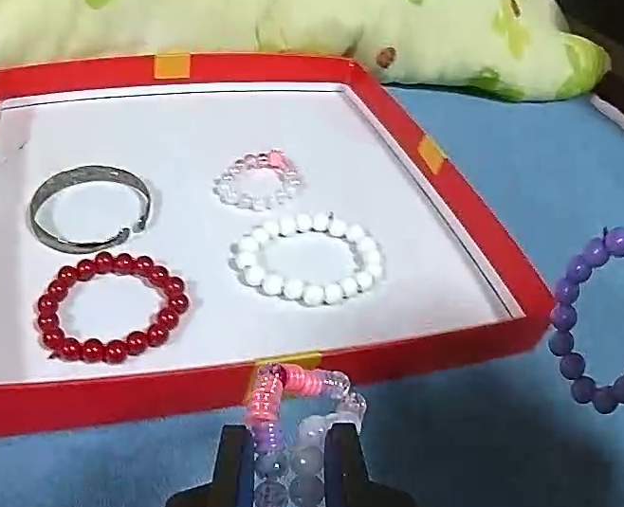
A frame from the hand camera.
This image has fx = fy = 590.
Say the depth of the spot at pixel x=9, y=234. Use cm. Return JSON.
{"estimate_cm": 26.0}
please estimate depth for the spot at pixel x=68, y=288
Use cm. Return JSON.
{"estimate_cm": 23.8}
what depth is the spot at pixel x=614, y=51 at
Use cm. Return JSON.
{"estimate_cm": 83.0}
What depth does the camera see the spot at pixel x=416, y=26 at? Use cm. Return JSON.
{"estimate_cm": 44.1}
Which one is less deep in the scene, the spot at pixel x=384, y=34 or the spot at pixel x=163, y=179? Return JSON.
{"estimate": "spot at pixel x=163, y=179"}
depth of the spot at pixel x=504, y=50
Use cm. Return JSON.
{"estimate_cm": 49.0}
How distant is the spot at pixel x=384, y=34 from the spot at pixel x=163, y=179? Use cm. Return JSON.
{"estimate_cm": 22.3}
